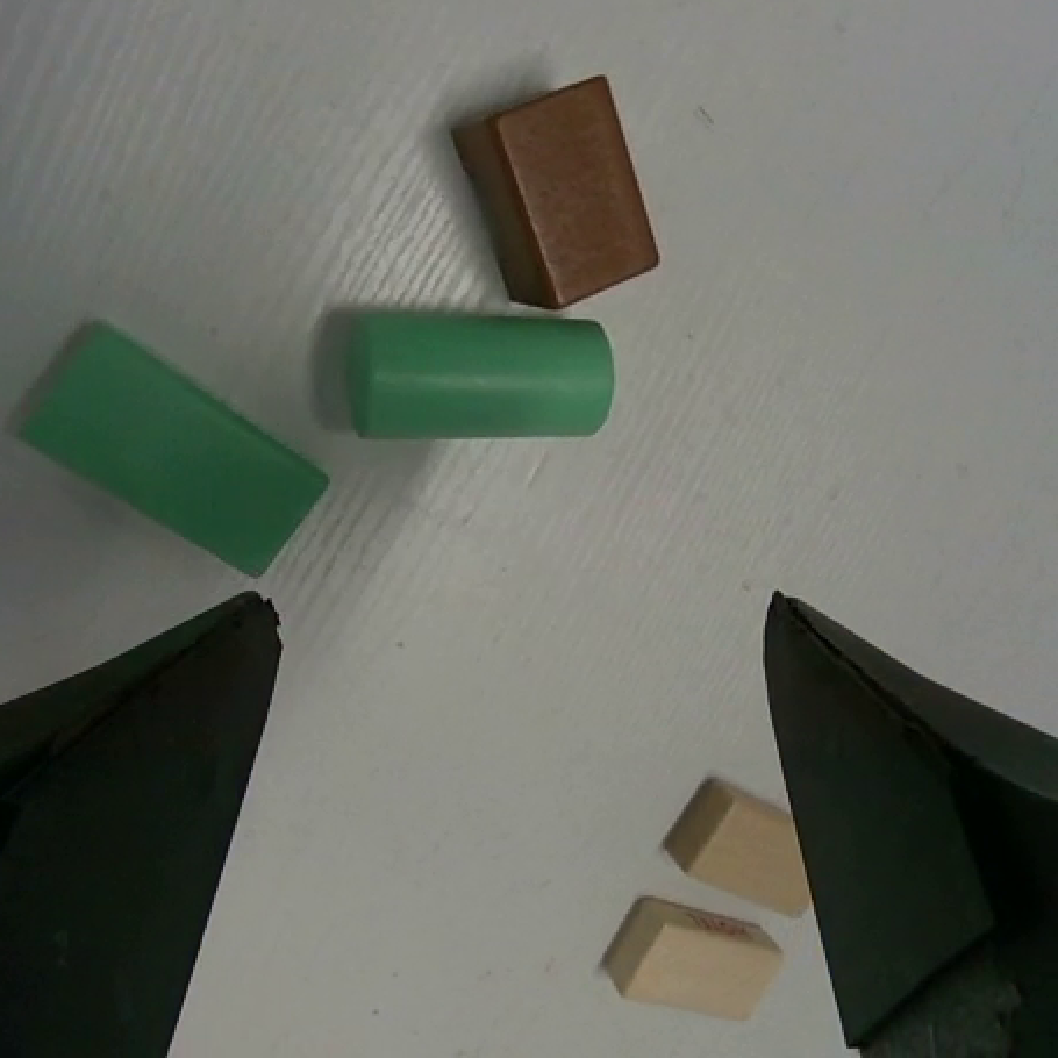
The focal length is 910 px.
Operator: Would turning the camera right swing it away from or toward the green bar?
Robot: away from
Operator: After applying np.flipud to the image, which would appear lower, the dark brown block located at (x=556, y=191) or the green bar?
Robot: the dark brown block
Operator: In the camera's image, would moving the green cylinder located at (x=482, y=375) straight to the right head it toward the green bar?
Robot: no
